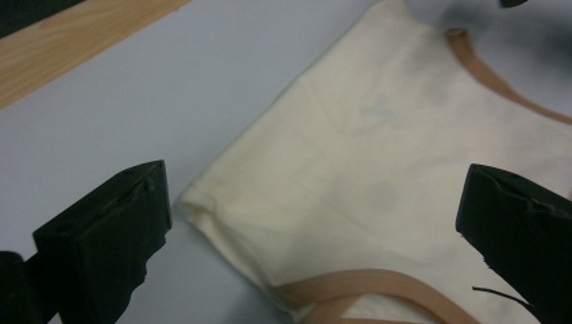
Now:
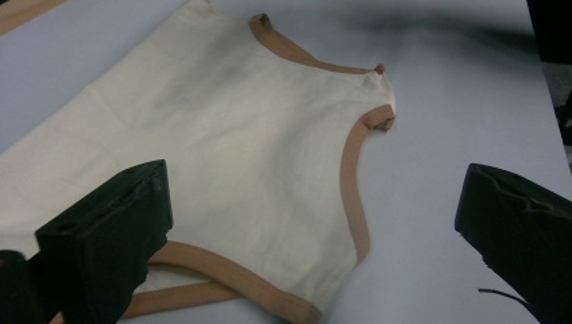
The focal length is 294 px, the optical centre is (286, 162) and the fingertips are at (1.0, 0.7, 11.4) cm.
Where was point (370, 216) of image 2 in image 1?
out of view
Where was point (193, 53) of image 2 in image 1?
[392, 59]
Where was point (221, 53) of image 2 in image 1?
[421, 66]
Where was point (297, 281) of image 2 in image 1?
out of view
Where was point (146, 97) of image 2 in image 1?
[352, 101]
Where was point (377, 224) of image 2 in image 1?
out of view
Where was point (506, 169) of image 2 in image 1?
out of view
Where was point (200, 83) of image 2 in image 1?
[403, 96]
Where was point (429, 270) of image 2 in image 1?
out of view
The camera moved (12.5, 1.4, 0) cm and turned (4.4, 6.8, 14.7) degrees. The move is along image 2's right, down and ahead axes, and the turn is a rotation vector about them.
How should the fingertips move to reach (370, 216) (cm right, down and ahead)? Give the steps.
Match in image 1: out of view, so can't triangulate
Estimated depth ≈ 18.3 cm
Right of the camera = (x - centre x) * depth / focal length = (370 - 286) * 18.3 / 294 = 5.2 cm
Down from the camera = (y - centre y) * depth / focal length = (216 - 162) * 18.3 / 294 = 3.4 cm
Offset = (right, down, depth) - fingertips = (5.2, 3.4, 18.3) - (1.0, 0.7, 11.4) = (4.2, 2.7, 6.9) cm
Between the fingers? no
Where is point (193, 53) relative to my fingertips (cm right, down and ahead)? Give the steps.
Match in image 1: (392, 59)
Lens distortion: small
Without the rotation = (392, 59) rotated by (-4.4, -6.8, -14.7) degrees = (327, 68)
Disparity in x = 327 - 193 = 134 px
Pixels from centre = 327 - 286 = 41 px
Depth = (focal length * move right - pixels from centre * move ahead) / disparity = (294 * 12.5 - 41 * 0) / 134 = (3675 - 0) / 134 = 3675 / 134 = 27.4 cm
Right of the camera = (x - centre x) * depth / focal length = (193 - 286) * 27.4 / 294 = -8.7 cm
Down from the camera = (y - centre y) * depth / focal length = (53 - 162) * 27.4 / 294 = -10.2 cm
Offset = (right, down, depth) - fingertips = (-8.7, -10.2, 27.4) - (1.0, 0.7, 11.4) = (-9.7, -10.9, 16.0) cm
Between the fingers? no
